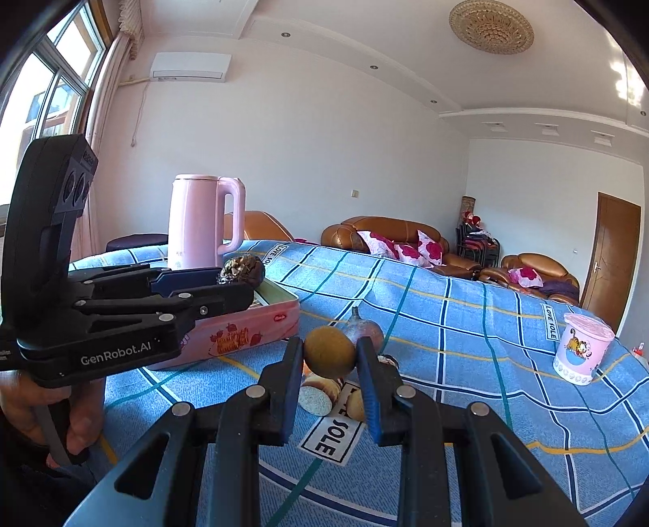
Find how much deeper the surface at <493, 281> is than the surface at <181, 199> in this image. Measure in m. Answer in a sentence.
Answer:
The extra depth of the surface at <493, 281> over the surface at <181, 199> is 2.244 metres.
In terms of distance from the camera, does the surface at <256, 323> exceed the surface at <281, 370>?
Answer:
yes
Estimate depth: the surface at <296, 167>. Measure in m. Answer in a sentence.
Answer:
The image puts the surface at <296, 167> at a depth of 2.424 metres.
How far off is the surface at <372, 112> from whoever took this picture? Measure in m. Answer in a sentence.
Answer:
Relative to the camera, the surface at <372, 112> sits at a depth of 2.626 metres.
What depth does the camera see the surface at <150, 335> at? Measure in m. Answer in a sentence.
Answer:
From where the picture was taken, the surface at <150, 335> is about 0.079 metres away.
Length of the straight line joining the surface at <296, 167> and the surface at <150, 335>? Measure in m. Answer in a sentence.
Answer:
The vector from the surface at <296, 167> to the surface at <150, 335> has a length of 2.645 metres.
